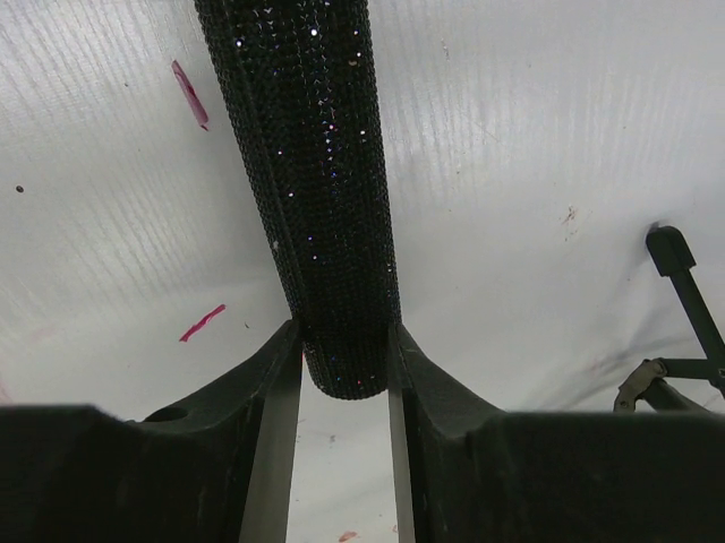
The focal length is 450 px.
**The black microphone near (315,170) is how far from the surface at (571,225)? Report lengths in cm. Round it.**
13 centimeters.

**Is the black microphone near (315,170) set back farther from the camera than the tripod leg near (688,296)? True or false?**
False.

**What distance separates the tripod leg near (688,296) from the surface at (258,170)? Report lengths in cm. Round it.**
19 centimeters.

